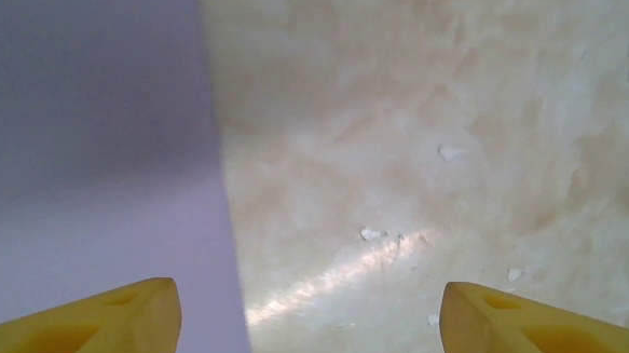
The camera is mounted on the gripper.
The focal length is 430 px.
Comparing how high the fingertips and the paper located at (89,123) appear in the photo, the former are lower.
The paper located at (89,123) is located 4 inches from the end effector's fingertips.
